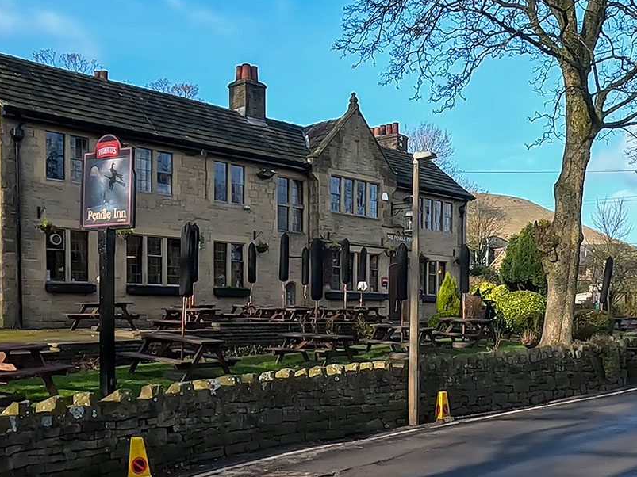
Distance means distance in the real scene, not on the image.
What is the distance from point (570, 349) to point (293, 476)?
404 inches

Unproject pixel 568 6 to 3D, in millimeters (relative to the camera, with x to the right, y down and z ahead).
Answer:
(6184, -5748, 18759)

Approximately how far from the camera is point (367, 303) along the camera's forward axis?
31981 mm

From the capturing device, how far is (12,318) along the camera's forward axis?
2023cm

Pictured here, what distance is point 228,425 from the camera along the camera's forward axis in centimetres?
1003

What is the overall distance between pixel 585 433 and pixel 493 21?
1068 cm

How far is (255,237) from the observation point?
27.6 metres

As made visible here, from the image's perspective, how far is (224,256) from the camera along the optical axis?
26782mm

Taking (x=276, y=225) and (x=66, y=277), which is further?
(x=276, y=225)

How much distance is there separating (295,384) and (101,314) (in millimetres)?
2980

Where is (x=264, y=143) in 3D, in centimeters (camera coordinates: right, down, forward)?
(-208, -368, 2887)

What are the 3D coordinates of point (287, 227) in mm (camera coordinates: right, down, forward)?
(-1203, -448, 29224)

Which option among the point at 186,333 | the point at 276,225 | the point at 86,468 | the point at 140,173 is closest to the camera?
the point at 86,468

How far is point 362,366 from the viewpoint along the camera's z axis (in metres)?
12.5

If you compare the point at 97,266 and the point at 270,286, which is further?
the point at 270,286

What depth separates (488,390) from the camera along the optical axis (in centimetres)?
1456

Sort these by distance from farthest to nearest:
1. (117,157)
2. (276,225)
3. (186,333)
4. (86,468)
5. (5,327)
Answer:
(276,225), (5,327), (186,333), (117,157), (86,468)

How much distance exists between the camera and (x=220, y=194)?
26623mm

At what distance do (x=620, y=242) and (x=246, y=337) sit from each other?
134 ft

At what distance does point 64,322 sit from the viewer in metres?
21.4

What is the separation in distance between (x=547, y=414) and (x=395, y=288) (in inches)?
765

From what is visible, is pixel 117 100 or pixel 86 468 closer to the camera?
pixel 86 468

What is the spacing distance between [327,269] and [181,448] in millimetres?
20744
